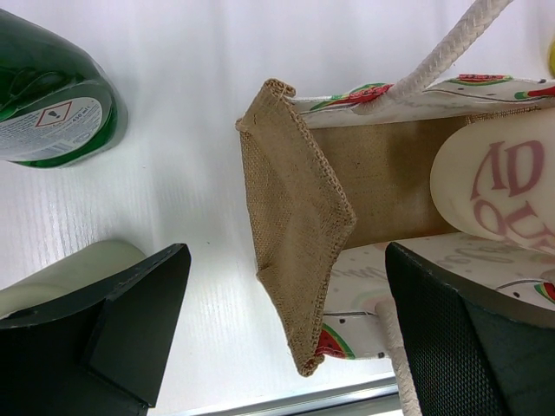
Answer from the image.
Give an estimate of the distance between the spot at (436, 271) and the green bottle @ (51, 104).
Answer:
6.8 inches
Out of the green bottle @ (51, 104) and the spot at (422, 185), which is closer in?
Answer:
the green bottle @ (51, 104)
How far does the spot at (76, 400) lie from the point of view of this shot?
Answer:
3.0 inches
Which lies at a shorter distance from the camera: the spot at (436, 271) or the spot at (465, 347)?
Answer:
the spot at (465, 347)
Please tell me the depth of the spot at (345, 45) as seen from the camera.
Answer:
11.4 inches
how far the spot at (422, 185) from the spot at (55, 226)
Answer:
12.3 inches
